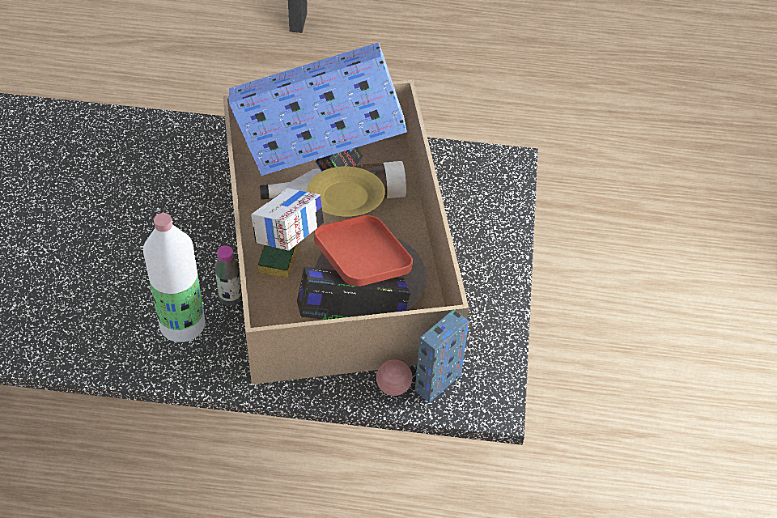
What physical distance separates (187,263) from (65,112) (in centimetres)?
73.1

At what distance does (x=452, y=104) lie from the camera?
3.619 metres

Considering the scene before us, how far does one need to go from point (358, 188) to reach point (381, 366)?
38.6cm

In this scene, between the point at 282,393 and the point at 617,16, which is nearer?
the point at 282,393

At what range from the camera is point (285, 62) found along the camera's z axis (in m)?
3.714

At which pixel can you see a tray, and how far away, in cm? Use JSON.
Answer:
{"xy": [363, 250], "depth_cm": 223.2}

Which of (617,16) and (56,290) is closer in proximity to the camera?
(56,290)

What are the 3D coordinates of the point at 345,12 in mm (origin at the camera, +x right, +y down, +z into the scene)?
(-145, -824, 3876)

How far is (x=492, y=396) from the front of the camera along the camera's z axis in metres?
2.165

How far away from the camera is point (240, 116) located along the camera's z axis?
2.262 meters

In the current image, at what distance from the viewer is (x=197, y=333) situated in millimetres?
2225

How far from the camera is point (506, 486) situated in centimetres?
280.3

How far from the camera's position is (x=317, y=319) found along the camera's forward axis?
2260mm

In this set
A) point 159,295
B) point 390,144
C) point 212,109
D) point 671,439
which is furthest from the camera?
point 212,109

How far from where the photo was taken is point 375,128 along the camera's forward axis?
231.0 cm

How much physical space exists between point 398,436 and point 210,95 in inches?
52.41

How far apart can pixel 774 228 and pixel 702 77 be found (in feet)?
2.102

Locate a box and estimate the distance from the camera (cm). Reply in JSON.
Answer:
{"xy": [441, 355], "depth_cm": 205.3}

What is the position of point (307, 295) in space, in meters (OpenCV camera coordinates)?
(-0.149, 0.068, 2.137)
